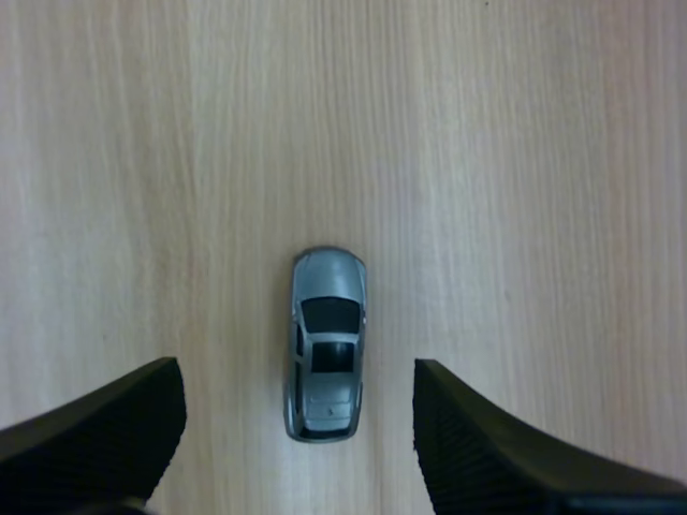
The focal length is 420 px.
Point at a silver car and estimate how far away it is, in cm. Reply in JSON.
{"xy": [326, 343], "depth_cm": 13.4}
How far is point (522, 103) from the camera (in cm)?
16.9
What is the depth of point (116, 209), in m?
0.142
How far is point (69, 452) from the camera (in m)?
0.070
